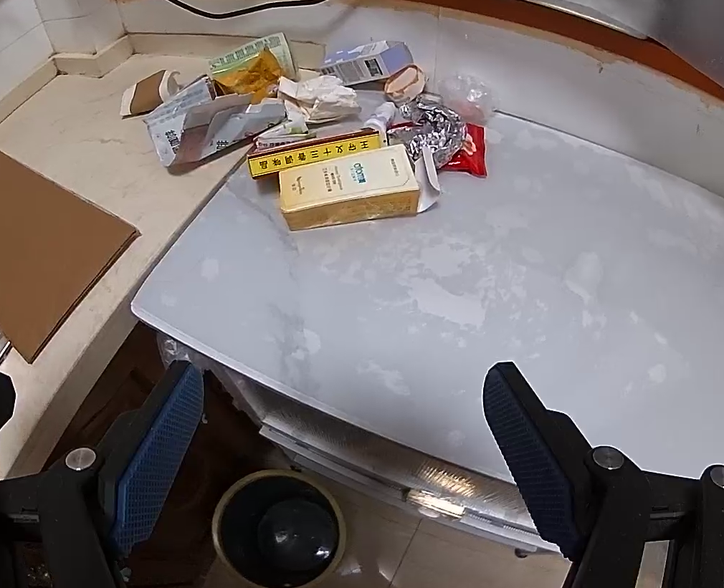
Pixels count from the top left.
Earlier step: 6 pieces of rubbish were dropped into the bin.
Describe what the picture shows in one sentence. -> Two gripper fingers are held open in front of a pale tabletop with a pile of empty boxes and wrappers at the back, and a round bin on the floor below.
I want to know how far the pale yellow box seen at (348, 192) is from the camera. (in cm) -> About 40.6 cm
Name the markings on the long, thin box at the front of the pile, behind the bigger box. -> Black Chinese characters
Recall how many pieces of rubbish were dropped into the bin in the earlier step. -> 6 pieces
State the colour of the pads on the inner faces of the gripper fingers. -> Blue
At what distance from the camera does the round bin seen at (280, 528) appear? (in cm) -> About 91.9 cm
I'm checking: the white table seen at (467, 310) further than 80 cm from the camera? -> No
